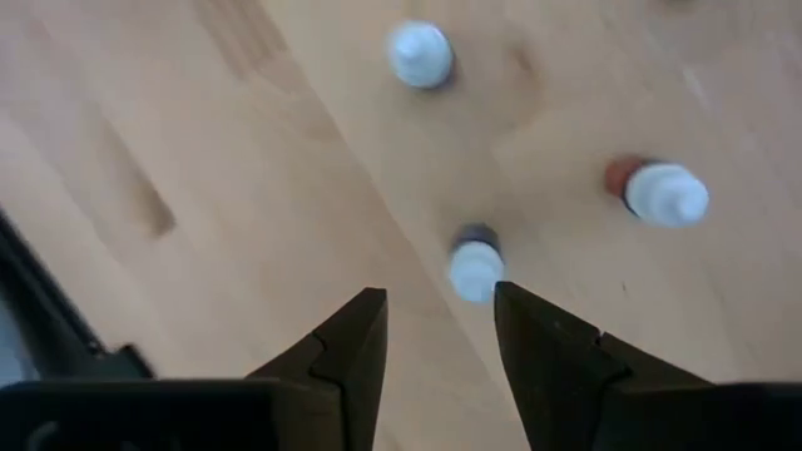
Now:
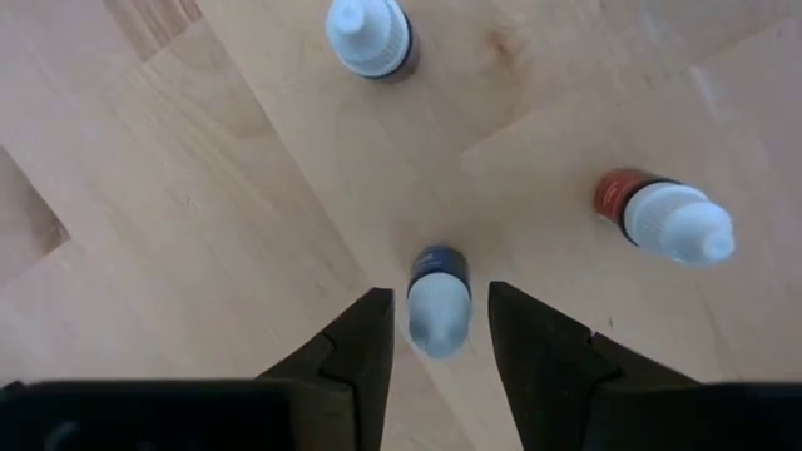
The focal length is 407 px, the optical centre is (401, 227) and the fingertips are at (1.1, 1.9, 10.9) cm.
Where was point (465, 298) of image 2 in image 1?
[498, 263]
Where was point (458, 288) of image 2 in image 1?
[491, 256]
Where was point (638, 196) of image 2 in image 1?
[636, 175]
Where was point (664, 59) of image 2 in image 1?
[662, 65]
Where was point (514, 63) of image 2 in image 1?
[534, 71]
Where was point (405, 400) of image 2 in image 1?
[440, 353]
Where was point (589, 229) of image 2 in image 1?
[601, 207]
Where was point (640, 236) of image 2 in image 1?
[639, 207]
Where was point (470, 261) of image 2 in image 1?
[500, 235]
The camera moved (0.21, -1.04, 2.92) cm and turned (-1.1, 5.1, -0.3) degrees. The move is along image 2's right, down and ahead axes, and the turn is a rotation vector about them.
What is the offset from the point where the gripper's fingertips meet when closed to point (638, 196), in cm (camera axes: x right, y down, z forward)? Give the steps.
Same point in image 1: (636, 175)
Lens distortion: small
Corrected for the turn = (636, 175) rotated by (1.1, -5.1, 0.3) degrees = (591, 171)
Disparity in x = 591 - 638 = -47 px
Pixels from centre = 591 - 401 = 190 px
Depth = (focal length * move right - pixels from centre * move ahead) / disparity = (407 * 0.21 - 190 * 2.92) / (-47) = (85.47 - 554.8) / (-47) = -469.33 / (-47) = 10.0 cm
Right of the camera = (x - centre x) * depth / focal length = (638 - 401) * 10.0 / 407 = 5.8 cm
Down from the camera = (y - centre y) * depth / focal length = (196 - 227) * 10.0 / 407 = -0.8 cm
From the fingertips = (right, down, depth) - fingertips = (5.8, -0.8, 10.0) - (1.1, 1.9, 10.9) = (4.7, -2.7, -0.9) cm
Would the fingertips close on that exact spot? no
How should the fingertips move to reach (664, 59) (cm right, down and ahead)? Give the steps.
Same point in image 1: (662, 65)
Lens distortion: small
Corrected for the turn = (662, 65) rotated by (1.1, -5.1, 0.3) degrees = (616, 66)
Disparity in x = 616 - 664 = -48 px
Pixels from centre = 616 - 401 = 215 px
Depth = (focal length * move right - pixels from centre * move ahead) / disparity = (407 * 0.21 - 215 * 2.92) / (-48) = (85.47 - 627.8) / (-48) = -542.33 / (-48) = 11.3 cm
Right of the camera = (x - centre x) * depth / focal length = (664 - 401) * 11.3 / 407 = 7.3 cm
Down from the camera = (y - centre y) * depth / focal length = (59 - 227) * 11.3 / 407 = -4.7 cm
From the fingertips = (right, down, depth) - fingertips = (7.3, -4.7, 11.3) - (1.1, 1.9, 10.9) = (6.2, -6.6, 0.4) cm
Would the fingertips close on that exact spot? no
